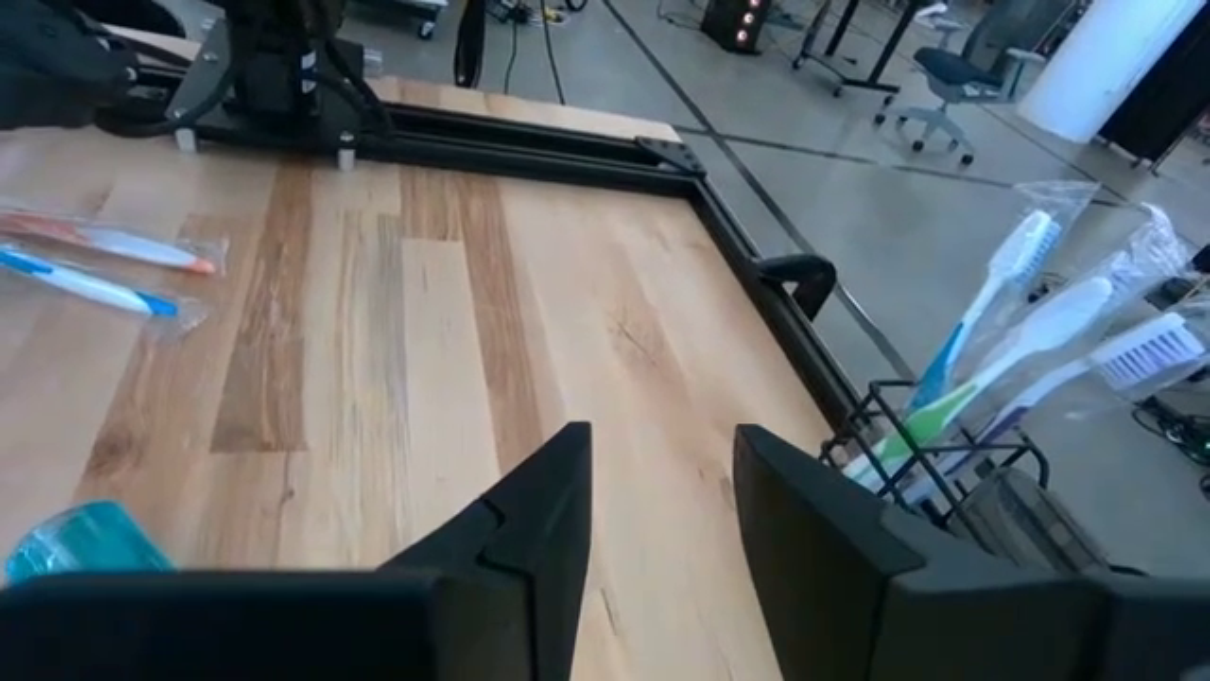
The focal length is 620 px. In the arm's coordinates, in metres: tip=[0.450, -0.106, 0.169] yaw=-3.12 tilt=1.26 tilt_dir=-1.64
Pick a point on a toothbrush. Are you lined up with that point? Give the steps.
Toothbrush: at (69, 280)
Going straight down, the gripper lands: below the image
Offset right in the image ≈ -0.256 m
Offset up in the image ≈ 0.197 m
Image right, in the arm's axes = (cos(yaw), sin(yaw)) = (cos(-3.12), sin(-3.12)) = (-1.000, -0.022)
Image up, in the arm's axes = (-sin(yaw), cos(yaw)) = (0.022, -1.000)
Move = offset right × image right + offset up × image up = -0.256 × (-1.000, -0.022) + 0.197 × (0.022, -1.000) = (0.260, -0.191) m
New position = tip + move = (0.450, -0.106) + (0.260, -0.191) = (0.710, -0.297) m
Distance to move = √(0.260² + (-0.191)²) = 0.323 m
Lined up (within 0.02 m)? 0.323 ≥ 0.02, so no
